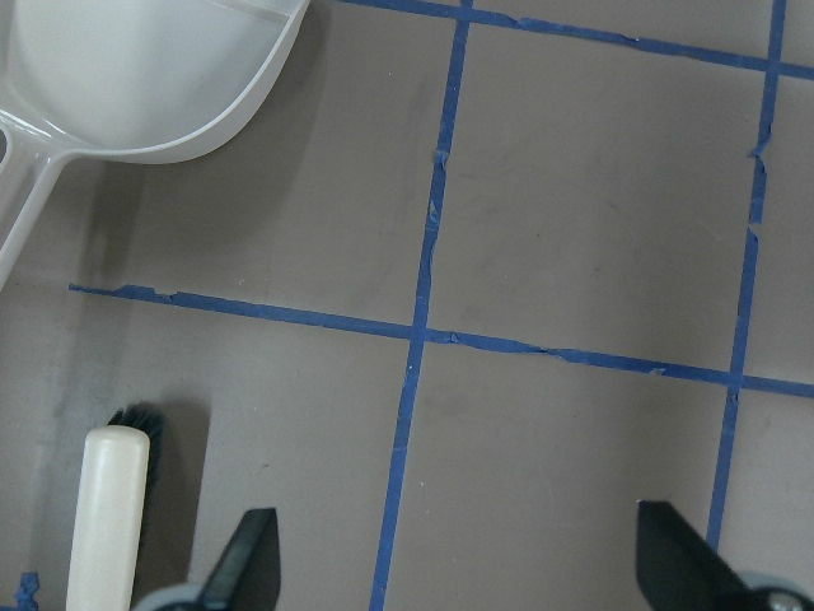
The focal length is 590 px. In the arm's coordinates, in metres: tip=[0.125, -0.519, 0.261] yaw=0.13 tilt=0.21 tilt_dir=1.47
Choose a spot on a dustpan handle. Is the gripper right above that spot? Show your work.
Dustpan handle: at (32, 164)
Going straight down, the gripper lands at: (411, 420)
Gap right in the image ≈ -0.232 m
Gap up in the image ≈ 0.170 m
Image right, in the arm's axes = (cos(yaw), sin(yaw)) = (cos(0.13), sin(0.13)) = (0.992, 0.130)
Image up, in the arm's axes = (-sin(yaw), cos(yaw)) = (-0.130, 0.992)
Move = gap right * image right + gap up * image up = -0.232 * (0.992, 0.130) + 0.170 * (-0.130, 0.992) = (-0.252, 0.138) m
Target = tip + move = (0.125, -0.519) + (-0.252, 0.138) = (-0.127, -0.381) m
Length of the move = sqrt((-0.252)^2 + 0.138^2) = 0.287 m
Lined up (within 0.02 m)? 0.287 >= 0.02, so no
